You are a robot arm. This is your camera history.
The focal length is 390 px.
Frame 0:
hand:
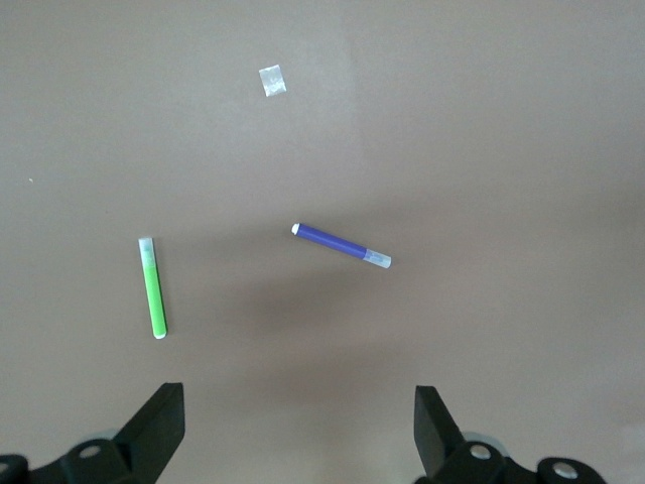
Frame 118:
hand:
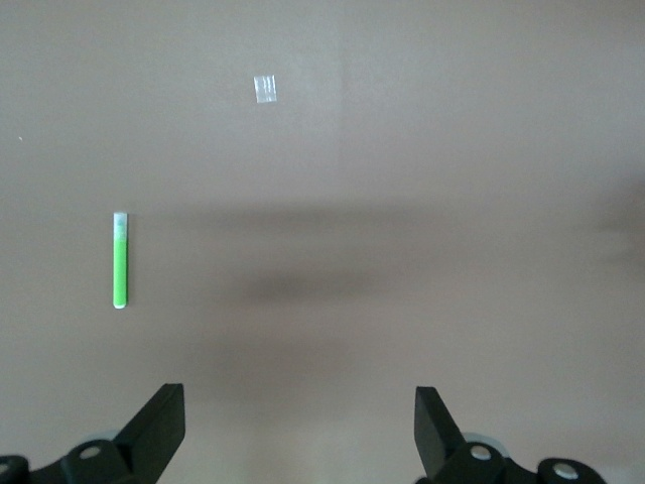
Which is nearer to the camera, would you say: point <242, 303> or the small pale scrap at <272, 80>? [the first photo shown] The small pale scrap at <272, 80> is nearer the lens.
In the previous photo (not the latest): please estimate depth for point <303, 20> I'd estimate 42.2 cm.
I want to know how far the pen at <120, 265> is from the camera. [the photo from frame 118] I'd estimate 52.1 cm.
